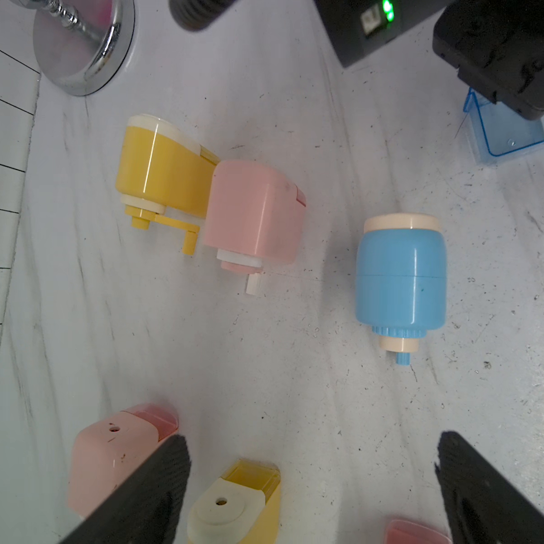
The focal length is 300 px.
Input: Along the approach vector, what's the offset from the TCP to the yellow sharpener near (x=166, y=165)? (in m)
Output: Roughly 0.199 m.
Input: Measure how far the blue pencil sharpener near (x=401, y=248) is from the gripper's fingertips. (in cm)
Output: Roughly 12.0 cm.
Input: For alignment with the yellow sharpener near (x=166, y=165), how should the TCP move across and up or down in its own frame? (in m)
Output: Left: 0.106 m / up: 0.049 m.
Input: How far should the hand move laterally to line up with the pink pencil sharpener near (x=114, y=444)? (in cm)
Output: Left: 15.2 cm.
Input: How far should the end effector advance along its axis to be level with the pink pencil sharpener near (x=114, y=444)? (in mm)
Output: Roughly 105 mm.
